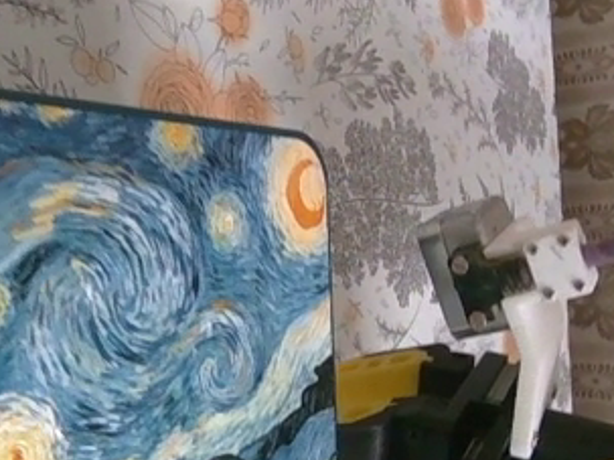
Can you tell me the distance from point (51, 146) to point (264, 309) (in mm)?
78

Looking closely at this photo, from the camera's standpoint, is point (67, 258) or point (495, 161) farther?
point (495, 161)

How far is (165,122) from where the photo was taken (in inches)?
6.99

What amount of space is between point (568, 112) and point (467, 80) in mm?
247

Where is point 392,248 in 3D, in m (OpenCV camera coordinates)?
(0.045, 0.010, 0.432)

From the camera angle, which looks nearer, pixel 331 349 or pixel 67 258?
pixel 67 258

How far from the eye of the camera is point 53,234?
0.150 m

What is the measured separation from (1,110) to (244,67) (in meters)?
0.195

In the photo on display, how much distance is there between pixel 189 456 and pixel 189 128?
76mm

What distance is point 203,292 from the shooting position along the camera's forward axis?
18.7 cm

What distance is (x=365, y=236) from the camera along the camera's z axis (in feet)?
1.333

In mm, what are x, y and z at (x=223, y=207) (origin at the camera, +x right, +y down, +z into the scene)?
(-21, -6, 194)

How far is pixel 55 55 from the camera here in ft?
0.802

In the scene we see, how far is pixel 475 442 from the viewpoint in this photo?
0.872 feet

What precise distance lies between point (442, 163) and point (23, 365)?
378 mm

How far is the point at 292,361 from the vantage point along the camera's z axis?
0.217 m

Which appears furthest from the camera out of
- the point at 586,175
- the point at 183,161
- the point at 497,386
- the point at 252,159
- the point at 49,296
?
the point at 586,175

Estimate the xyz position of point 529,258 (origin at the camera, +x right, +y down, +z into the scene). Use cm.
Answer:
(6.6, 0.8, 24.3)

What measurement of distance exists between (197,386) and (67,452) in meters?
0.039

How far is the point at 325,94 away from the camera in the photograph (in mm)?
380

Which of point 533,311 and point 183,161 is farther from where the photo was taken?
point 533,311

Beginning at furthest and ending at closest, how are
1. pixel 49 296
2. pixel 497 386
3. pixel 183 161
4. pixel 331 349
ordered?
1. pixel 497 386
2. pixel 331 349
3. pixel 183 161
4. pixel 49 296

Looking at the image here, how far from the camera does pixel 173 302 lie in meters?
0.178
